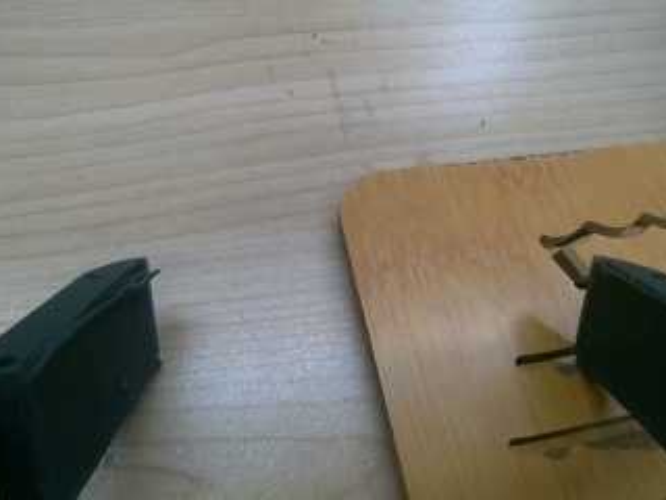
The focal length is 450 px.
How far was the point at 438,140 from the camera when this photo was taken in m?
0.136

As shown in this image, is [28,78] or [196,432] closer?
[196,432]

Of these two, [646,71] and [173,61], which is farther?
[646,71]

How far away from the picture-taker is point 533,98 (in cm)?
14.9

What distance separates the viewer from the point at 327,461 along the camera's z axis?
0.303ft

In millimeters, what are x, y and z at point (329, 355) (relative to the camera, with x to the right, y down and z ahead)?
(-1, 24, 102)

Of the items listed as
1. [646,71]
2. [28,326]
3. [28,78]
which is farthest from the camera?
[646,71]

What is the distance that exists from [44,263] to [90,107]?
5.1 centimetres

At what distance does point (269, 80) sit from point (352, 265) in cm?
7.2

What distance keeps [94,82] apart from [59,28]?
0.094ft

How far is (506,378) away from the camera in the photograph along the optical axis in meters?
0.095

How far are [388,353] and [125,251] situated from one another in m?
0.067

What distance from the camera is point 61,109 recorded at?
0.127 metres

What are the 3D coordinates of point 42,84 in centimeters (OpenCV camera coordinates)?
(-8.6, -4.9, 13.1)

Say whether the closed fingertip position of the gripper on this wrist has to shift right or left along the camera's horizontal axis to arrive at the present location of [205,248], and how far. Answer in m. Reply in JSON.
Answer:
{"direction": "left", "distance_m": 0.038}

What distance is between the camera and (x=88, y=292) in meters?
0.069

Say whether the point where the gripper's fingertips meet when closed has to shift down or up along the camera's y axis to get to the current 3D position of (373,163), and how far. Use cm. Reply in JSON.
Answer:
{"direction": "up", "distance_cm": 3.2}

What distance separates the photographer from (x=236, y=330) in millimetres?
103

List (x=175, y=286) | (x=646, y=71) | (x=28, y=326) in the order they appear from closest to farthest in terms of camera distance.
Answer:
1. (x=28, y=326)
2. (x=175, y=286)
3. (x=646, y=71)

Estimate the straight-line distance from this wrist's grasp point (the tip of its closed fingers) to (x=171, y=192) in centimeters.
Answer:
5.4

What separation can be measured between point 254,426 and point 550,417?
0.060m

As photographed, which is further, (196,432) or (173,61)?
(173,61)

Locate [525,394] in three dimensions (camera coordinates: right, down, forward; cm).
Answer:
(3.9, 3.0, 9.4)

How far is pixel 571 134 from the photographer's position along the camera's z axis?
0.470 ft

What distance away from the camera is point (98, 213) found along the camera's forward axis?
11.3cm

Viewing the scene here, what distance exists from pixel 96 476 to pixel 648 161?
0.157 metres

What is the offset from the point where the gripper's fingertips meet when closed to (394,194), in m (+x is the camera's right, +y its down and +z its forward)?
(0.009, -0.021, 0.000)
